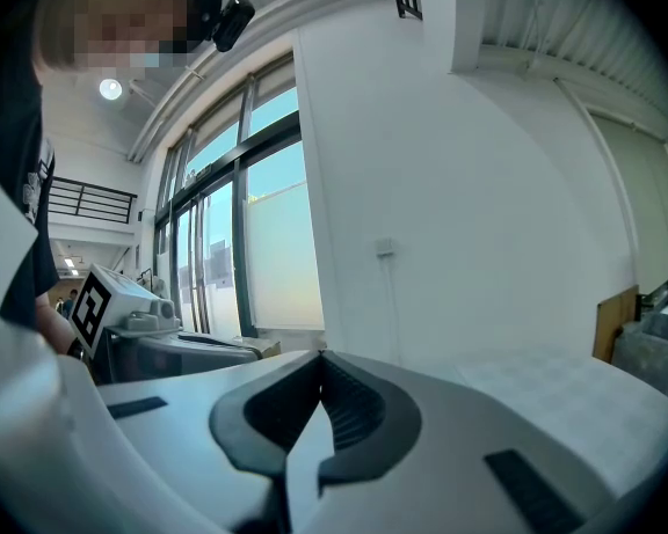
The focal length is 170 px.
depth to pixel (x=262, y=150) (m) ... 1.53
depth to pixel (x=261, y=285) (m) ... 1.51
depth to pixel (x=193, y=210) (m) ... 1.91
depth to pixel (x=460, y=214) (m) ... 0.71
